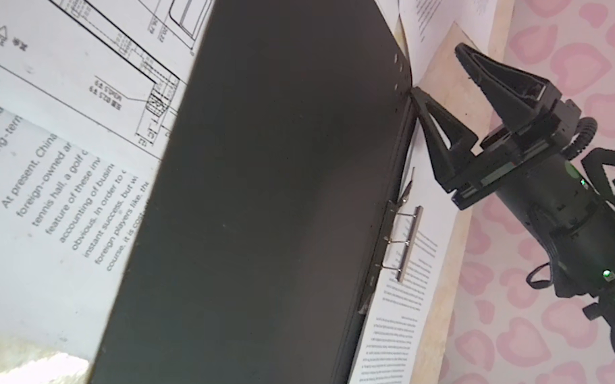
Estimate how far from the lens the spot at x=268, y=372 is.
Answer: about 0.296 m
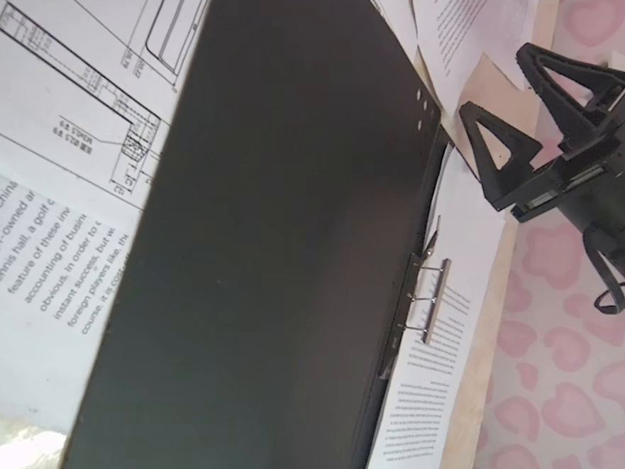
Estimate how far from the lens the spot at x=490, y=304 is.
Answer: about 0.648 m
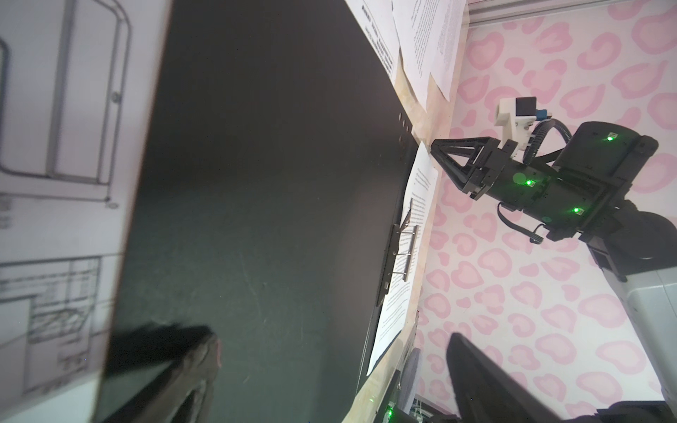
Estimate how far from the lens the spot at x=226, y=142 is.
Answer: about 0.083 m
